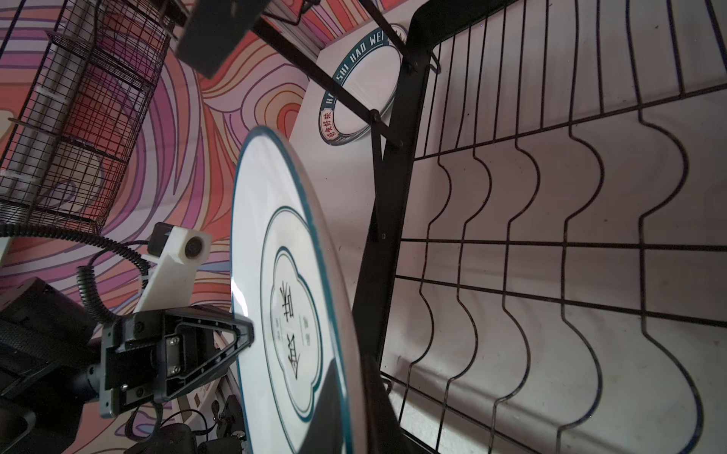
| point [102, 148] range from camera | 0.457 m |
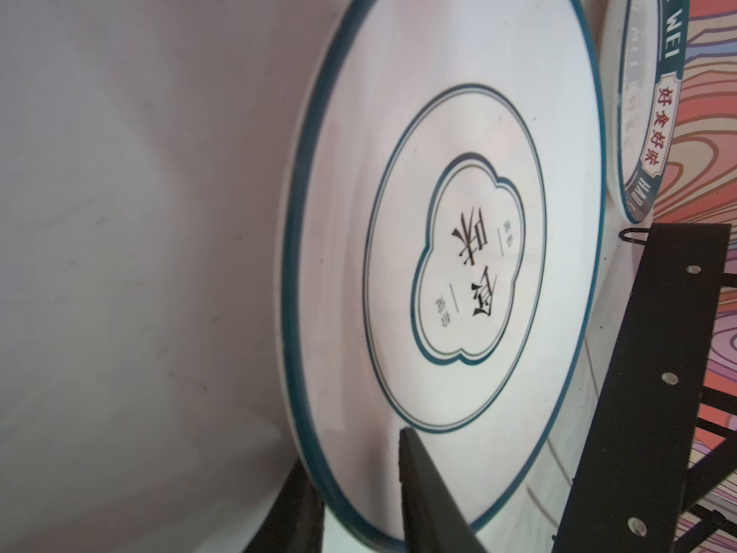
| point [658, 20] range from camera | 0.257 m |
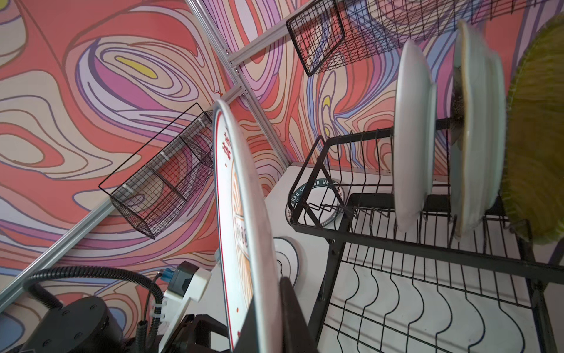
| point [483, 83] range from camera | 0.132 m |
